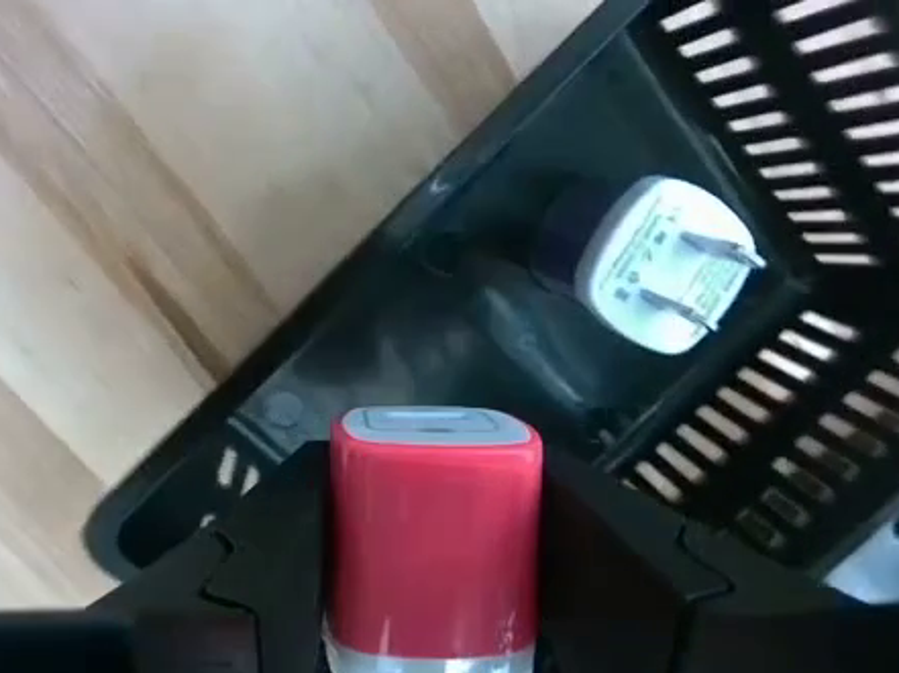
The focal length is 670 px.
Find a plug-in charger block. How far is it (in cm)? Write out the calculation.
Position in the image: (437, 541)
Edges: (333, 554), (537, 561)
Apparent span = sqrt((537 - 333)**2 + (561 - 554)**2) = 204 px
Actual span ~ 2.7 cm
Distance from the camera = focal length * actual span / apparent span = 670 * 2.7 / 204 = 8.9 cm
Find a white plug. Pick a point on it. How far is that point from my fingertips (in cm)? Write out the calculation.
Where the fingertips would meet: pixel (438, 478), depth ~ 10.9 cm
White plug: pixel (663, 260), depth ~ 12.4 cm
Forward = object depth - fingertip depth = 12.4 - 10.9 = 1.5 cm
Right of the fingertips ~ 4.4 cm
Down from the fingertips ~ -3.8 cm
Distance = sqrt(forward**2 + right**2 + down**2) = sqrt(1.5**2 + 4.4**2 + (-3.8)**2) = 6.0 cm
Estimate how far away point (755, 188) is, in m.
0.153
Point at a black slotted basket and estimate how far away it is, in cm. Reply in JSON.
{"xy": [787, 388], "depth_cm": 15.6}
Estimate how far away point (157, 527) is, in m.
0.110
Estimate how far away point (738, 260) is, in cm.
12.3
